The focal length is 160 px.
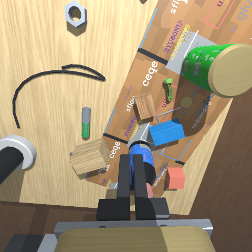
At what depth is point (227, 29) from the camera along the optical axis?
0.283 metres

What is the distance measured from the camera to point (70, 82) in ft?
1.081

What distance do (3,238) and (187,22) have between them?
2323 millimetres

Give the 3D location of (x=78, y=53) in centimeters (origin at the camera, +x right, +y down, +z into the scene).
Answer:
(-8.9, -13.6, 30.7)

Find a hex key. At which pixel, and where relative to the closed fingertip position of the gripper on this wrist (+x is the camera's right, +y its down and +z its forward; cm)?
(166, 113), offset (8.2, -6.4, 19.1)

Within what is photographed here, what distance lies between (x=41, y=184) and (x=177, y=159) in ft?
1.220

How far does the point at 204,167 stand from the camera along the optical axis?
0.411 meters

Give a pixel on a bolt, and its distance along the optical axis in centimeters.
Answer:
(168,87), 31.6 centimeters

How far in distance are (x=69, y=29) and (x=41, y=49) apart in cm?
6.7

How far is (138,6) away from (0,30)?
24.8cm

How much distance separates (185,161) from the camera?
404 mm

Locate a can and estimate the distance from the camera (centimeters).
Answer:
[223, 68], 19.6 centimeters

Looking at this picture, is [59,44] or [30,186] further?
[30,186]

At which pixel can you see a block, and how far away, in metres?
(145,105), 0.321 metres

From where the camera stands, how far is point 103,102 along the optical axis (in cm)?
34.5

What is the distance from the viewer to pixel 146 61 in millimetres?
308

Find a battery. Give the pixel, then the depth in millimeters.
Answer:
(85,122), 346 millimeters

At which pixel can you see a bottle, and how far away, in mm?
[147, 161], 311 mm

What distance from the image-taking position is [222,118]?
0.353m

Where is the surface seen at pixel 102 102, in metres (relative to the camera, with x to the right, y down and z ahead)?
(-0.049, -0.050, 0.346)

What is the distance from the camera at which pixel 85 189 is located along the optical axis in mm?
453
